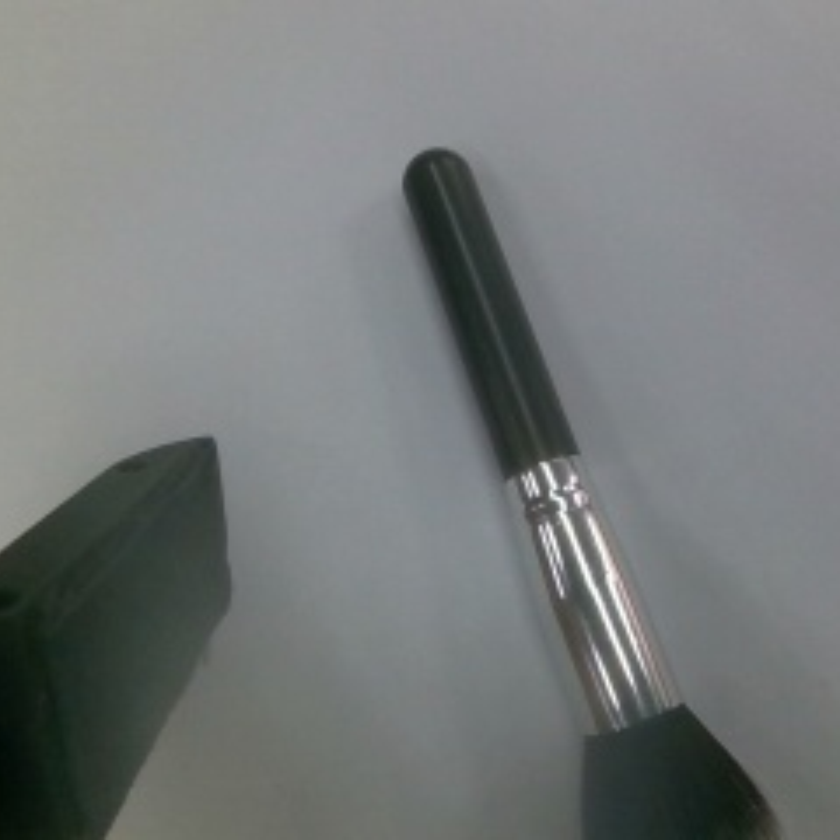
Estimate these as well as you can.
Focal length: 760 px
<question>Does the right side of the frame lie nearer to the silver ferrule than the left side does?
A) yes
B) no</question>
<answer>A) yes</answer>
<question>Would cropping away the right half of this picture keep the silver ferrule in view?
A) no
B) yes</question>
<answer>A) no</answer>
